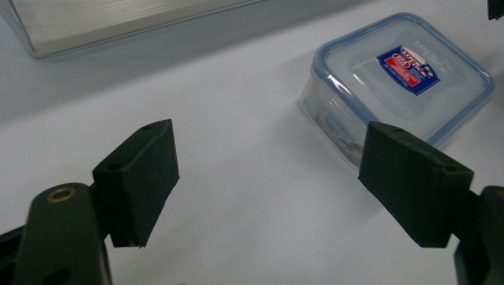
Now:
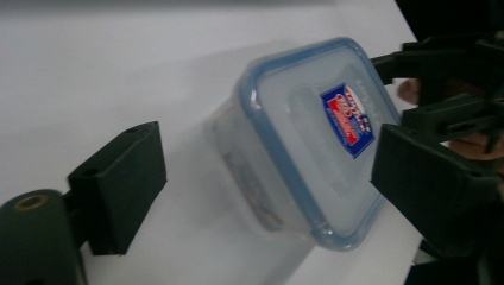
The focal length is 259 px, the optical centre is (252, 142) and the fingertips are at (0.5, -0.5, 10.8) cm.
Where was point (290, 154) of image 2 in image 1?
[356, 95]
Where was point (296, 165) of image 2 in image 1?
[362, 101]
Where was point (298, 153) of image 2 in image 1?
[363, 94]
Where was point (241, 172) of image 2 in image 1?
[328, 124]
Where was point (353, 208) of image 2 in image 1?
[421, 128]
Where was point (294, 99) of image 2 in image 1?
[355, 63]
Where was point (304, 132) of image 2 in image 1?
[367, 82]
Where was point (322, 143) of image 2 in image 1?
[382, 87]
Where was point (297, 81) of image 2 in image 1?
[356, 51]
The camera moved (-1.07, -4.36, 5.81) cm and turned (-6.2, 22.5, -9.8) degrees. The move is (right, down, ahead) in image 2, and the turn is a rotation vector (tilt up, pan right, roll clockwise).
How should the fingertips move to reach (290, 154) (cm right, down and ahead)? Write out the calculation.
In image 1: (356, 95)
Lens distortion: small
With the camera's turn undone = (356, 95) rotated by (6.2, -22.5, 9.8) degrees = (259, 79)
Parallax in y = 79 - 154 = -75 px
Pixels from centre = 79 - 142 = -63 px
Depth = (focal length * move down - pixels from centre * move ahead) / parallax = (259 * (-4.36) - (-63) * 5.81) / (-75) = (-1129.24 - (-366.03)) / (-75) = -763.21 / (-75) = 10.2 cm
Right of the camera = (x - centre x) * depth / focal length = (290 - 252) * 10.2 / 259 = 1.5 cm
Down from the camera = (y - centre y) * depth / focal length = (154 - 142) * 10.2 / 259 = 0.5 cm
From the fingertips = (right, down, depth) - fingertips = (1.5, 0.5, 10.2) - (0.5, -0.5, 10.8) = (1.0, 1.0, -0.6) cm
Between the fingers? yes
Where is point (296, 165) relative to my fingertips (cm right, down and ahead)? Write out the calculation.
In image 1: (362, 101)
Lens distortion: small
With the camera's turn undone = (362, 101) rotated by (6.2, -22.5, 9.8) degrees = (263, 86)
Parallax in y = 86 - 165 = -79 px
Pixels from centre = 86 - 142 = -56 px
Depth = (focal length * move down - pixels from centre * move ahead) / parallax = (259 * (-4.36) - (-56) * 5.81) / (-79) = (-1129.24 - (-325.36)) / (-79) = -803.88 / (-79) = 10.2 cm
Right of the camera = (x - centre x) * depth / focal length = (296 - 252) * 10.2 / 259 = 1.7 cm
Down from the camera = (y - centre y) * depth / focal length = (165 - 142) * 10.2 / 259 = 0.9 cm
From the fingertips = (right, down, depth) - fingertips = (1.7, 0.9, 10.2) - (0.5, -0.5, 10.8) = (1.2, 1.4, -0.6) cm
Between the fingers? maybe
